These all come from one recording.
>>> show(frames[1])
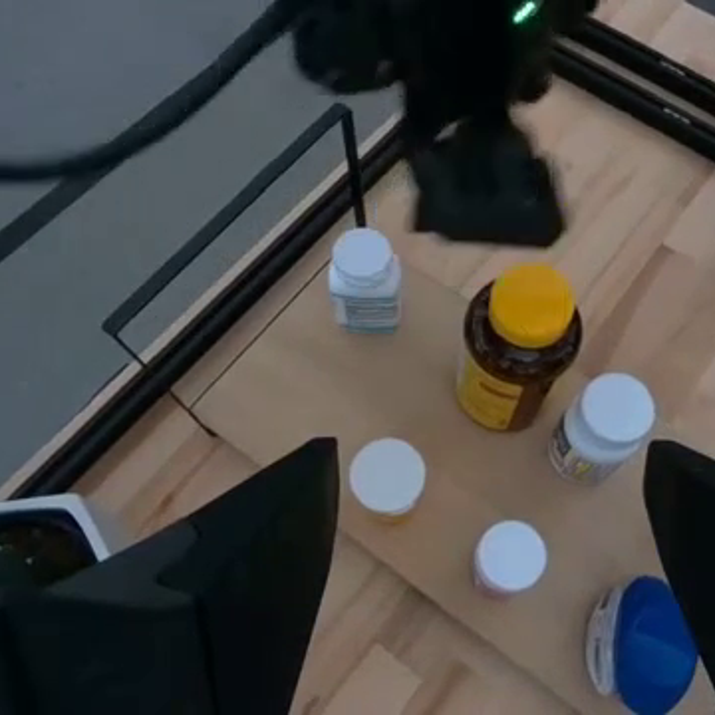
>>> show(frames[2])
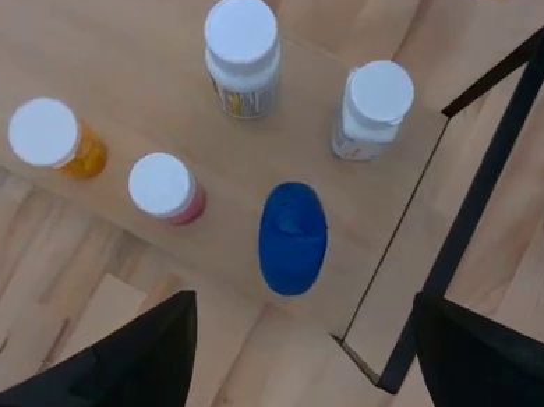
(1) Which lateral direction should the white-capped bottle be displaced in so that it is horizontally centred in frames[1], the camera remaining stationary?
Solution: left
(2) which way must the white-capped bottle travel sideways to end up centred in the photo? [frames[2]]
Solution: left
